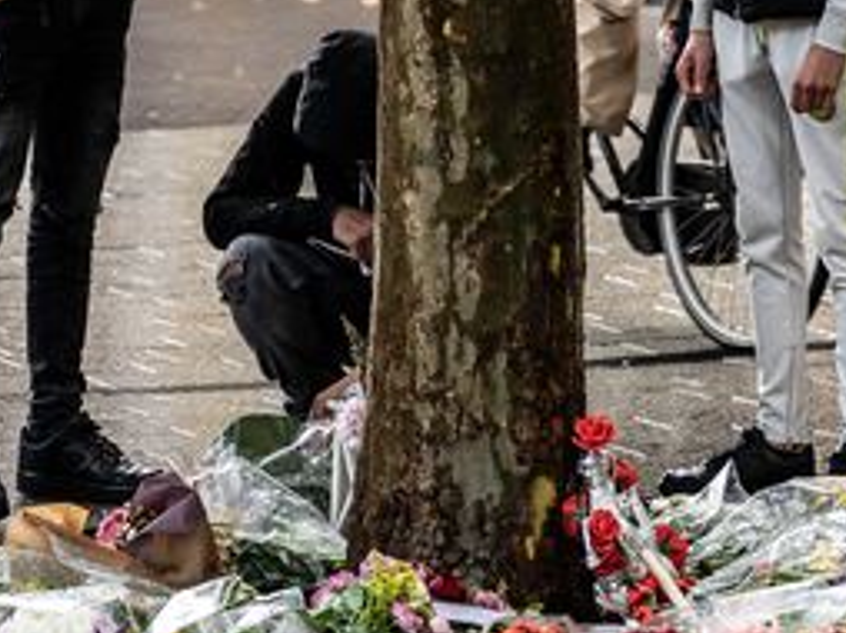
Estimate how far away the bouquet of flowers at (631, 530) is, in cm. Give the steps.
Opposite edges: (597, 412), (648, 620)
Real size ~ 36.5 cm
Size in pixels = sqrt((648 - 597)**2 + (620 - 412)**2) = 214 px
Focal length ~ 6150 px
Distance = focal length * real size / size in pixels = 6150 * 36.5 / 214 = 1048.9 cm
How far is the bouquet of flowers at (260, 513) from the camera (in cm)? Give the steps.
Opposite edges: (196, 474), (338, 569)
Real size ~ 30.9 cm
Size in pixels = sqrt((338 - 196)**2 + (569 - 474)**2) = 171 px
Distance = focal length * real size / size in pixels = 6150 * 30.9 / 171 = 1111.3 cm
